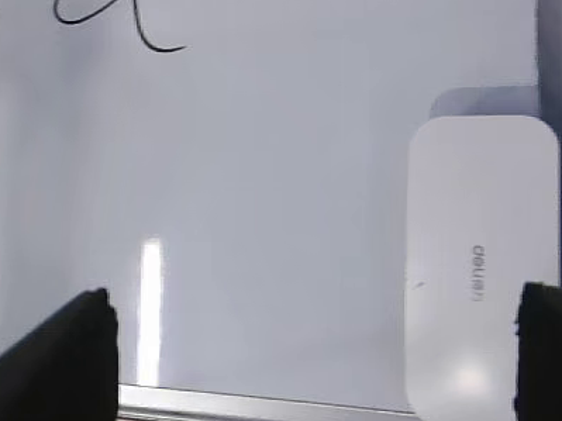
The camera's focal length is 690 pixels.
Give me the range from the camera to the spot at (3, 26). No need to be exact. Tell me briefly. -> It's about 423mm away.
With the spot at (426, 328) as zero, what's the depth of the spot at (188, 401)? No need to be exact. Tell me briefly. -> 73mm more distance.
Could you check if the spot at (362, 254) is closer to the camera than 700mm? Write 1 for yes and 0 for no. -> 1
